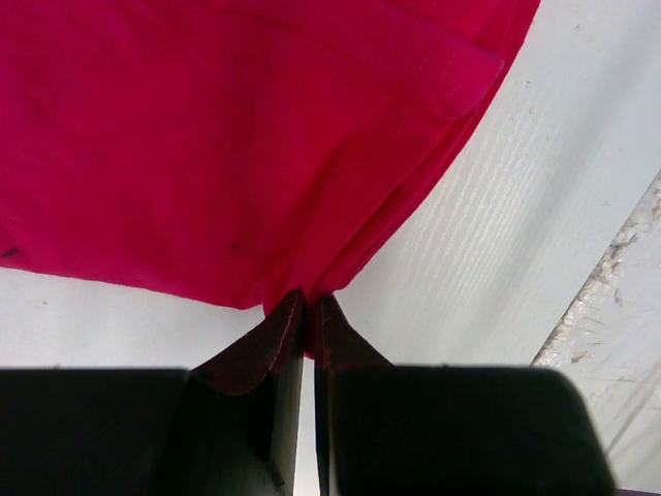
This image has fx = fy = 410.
sensor-to-point (316,51) distance: 0.133 m
farther target (point (169,133), point (433,210)): point (433,210)
closer to camera (point (394,342) vs point (625,339)): point (394,342)
Euclidean distance point (169,133) to point (179,109): 0.009 m
point (179,109) range from camera: 0.134 m
point (474,320) camera range: 0.205 m
